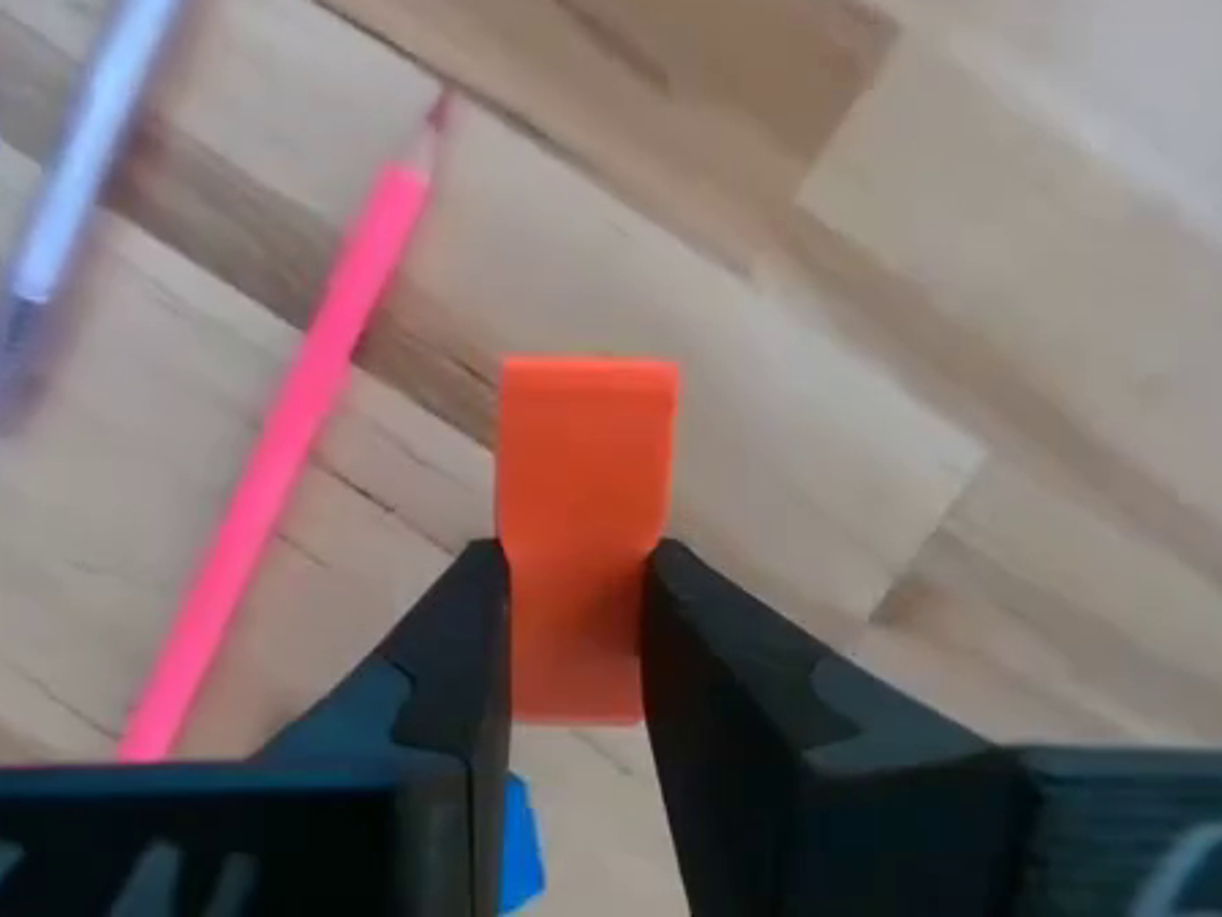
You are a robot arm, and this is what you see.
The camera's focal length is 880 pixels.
Width-wise, the red-orange eraser block seen at (586, 409) comes in at 1.8 cm.
The span of the red-orange eraser block seen at (586, 409) along its longest direction is 4.2 cm.
